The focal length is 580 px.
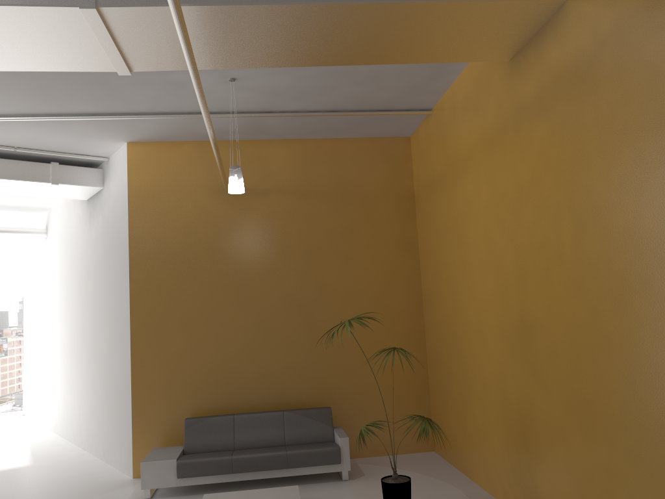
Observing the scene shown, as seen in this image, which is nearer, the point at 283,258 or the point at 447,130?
the point at 447,130

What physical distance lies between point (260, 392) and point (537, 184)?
15.6 ft

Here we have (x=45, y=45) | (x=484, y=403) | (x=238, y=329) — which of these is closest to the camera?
(x=45, y=45)

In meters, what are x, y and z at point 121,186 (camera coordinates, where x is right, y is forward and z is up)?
(-2.97, 8.13, 0.89)

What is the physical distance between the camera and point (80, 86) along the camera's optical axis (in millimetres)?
6071

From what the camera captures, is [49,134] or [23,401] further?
[23,401]

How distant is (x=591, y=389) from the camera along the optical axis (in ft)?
13.3

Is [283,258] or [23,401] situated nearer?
[283,258]

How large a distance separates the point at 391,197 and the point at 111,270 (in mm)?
4230

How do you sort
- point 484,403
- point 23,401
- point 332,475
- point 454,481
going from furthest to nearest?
point 23,401 > point 332,475 > point 454,481 > point 484,403

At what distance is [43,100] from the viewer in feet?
21.0

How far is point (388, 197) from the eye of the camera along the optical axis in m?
8.34

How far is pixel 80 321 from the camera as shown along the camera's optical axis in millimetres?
9825

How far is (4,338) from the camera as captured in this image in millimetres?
13818

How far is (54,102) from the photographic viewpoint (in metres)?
6.48

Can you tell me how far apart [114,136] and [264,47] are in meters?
4.03

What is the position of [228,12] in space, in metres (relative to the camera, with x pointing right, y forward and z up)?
(-0.71, 3.92, 1.61)

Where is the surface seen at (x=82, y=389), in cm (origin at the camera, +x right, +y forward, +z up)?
(-418, 962, -234)

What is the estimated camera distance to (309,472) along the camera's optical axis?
22.1 feet

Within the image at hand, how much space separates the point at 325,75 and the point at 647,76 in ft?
11.5

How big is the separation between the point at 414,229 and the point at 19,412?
435 inches

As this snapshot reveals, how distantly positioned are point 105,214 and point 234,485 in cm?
446

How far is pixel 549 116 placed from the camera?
14.6 feet
